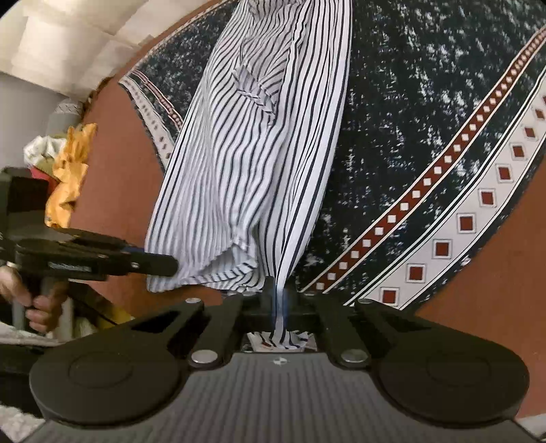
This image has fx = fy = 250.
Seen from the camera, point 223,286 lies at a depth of 172 mm.
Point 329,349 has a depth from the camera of 59 mm.
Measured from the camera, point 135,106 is 393 mm away.
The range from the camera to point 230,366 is 53 mm.
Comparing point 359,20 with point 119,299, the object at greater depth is point 119,299.
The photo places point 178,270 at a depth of 207 mm.
